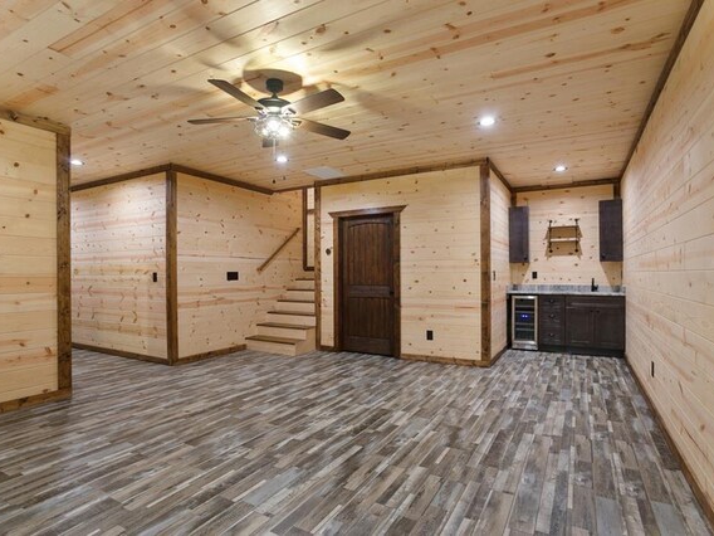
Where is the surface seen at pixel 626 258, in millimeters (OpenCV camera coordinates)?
(3762, -131, 5560)

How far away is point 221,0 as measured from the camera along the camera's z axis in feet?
7.26

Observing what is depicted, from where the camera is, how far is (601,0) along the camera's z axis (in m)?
2.18

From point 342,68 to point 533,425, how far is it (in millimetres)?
3133

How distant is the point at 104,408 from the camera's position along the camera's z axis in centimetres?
384

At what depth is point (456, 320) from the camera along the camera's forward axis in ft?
17.8

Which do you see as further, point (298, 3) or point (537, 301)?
point (537, 301)

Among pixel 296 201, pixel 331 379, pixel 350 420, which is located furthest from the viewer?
pixel 296 201

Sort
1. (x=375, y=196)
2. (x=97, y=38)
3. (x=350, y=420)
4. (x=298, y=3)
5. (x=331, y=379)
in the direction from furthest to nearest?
(x=375, y=196) > (x=331, y=379) > (x=350, y=420) > (x=97, y=38) > (x=298, y=3)

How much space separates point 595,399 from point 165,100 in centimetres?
480

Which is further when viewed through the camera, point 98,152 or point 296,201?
point 296,201

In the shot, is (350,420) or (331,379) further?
(331,379)

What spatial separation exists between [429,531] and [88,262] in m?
6.78

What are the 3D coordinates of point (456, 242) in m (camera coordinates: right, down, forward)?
(1.35, -0.35, 5.46)

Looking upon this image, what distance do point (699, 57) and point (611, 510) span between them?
8.09ft

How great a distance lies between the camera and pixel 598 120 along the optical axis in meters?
3.86

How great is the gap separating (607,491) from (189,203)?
5693 mm

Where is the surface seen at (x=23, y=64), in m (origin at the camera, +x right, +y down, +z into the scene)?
(-2.37, -1.45, 2.97)

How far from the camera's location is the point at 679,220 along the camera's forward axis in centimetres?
259

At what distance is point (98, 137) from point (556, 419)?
539cm

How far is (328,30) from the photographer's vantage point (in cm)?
247

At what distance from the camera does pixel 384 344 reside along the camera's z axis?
5.99m

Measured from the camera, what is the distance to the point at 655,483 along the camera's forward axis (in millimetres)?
2340
